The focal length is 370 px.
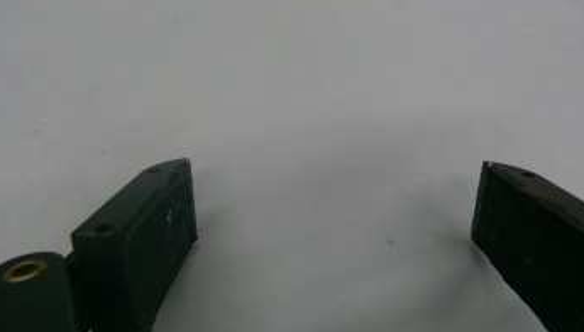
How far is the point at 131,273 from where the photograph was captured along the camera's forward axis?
68 mm

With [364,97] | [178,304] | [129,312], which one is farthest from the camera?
[364,97]

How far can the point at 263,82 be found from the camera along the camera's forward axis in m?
0.165

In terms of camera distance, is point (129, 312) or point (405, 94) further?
point (405, 94)

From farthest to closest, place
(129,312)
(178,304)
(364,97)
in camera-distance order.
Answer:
(364,97) → (178,304) → (129,312)

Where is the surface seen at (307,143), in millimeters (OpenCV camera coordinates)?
(6, -10, 154)

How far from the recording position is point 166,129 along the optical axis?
0.148 meters

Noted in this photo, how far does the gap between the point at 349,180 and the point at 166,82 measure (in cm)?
8.8

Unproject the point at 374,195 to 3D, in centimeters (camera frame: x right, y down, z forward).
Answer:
(3.4, 1.2, 14.9)

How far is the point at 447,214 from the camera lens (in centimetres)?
14.9

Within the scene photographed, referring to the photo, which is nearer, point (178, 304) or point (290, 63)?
point (178, 304)

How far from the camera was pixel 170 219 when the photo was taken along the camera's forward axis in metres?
0.085

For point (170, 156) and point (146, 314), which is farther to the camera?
point (170, 156)

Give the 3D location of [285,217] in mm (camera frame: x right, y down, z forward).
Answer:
(-3, 20, 141)

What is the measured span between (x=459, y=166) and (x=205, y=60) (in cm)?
12.2

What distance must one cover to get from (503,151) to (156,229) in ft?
0.502

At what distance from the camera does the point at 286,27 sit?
18.0cm

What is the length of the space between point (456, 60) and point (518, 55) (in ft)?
0.121

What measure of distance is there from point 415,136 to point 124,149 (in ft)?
0.396

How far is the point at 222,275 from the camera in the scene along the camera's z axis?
0.125 meters

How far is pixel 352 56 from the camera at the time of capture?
0.579 ft

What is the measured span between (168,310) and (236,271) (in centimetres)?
2.4

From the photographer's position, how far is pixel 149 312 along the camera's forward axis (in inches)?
2.94
